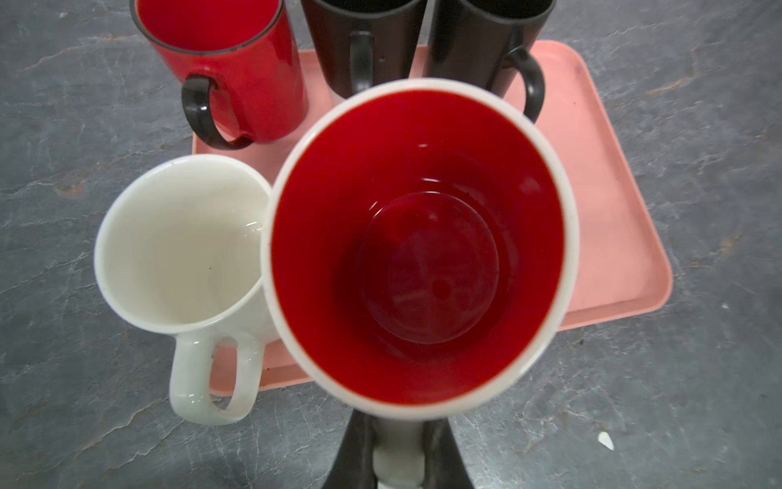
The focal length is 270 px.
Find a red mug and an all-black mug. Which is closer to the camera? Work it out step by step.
Red mug: pixel (229, 51), depth ≈ 15.8 cm
All-black mug: pixel (484, 33), depth ≈ 18.1 cm
Compare the depths: 15.8 < 18.1
Answer: red mug
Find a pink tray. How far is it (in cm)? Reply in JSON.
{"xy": [623, 284], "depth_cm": 23.4}
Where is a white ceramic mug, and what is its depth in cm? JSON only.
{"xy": [177, 243], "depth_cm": 15.9}
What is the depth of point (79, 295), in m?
0.197
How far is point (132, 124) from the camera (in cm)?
23.7
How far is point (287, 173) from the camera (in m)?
0.080
